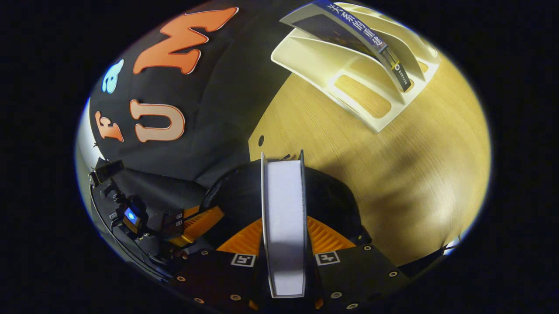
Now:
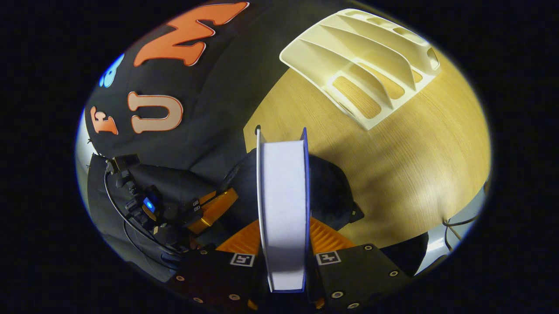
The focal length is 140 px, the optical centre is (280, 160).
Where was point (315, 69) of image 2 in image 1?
[314, 69]
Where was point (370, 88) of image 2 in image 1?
[377, 84]
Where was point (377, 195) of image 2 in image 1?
[392, 211]
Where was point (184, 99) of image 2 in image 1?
[185, 109]
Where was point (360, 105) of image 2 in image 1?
[367, 104]
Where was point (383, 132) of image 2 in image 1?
[396, 133]
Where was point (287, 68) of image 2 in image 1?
[288, 72]
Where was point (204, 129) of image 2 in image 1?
[207, 140]
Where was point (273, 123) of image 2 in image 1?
[276, 133]
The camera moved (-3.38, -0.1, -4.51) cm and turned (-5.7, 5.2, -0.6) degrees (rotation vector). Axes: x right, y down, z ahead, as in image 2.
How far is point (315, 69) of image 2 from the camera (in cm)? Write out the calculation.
Match in image 1: (314, 69)
Lens distortion: too large to triangulate
Depth ≈ 29.2 cm
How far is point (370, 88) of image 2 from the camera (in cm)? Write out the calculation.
Match in image 1: (377, 84)
Lens distortion: too large to triangulate
Depth ≈ 23.8 cm
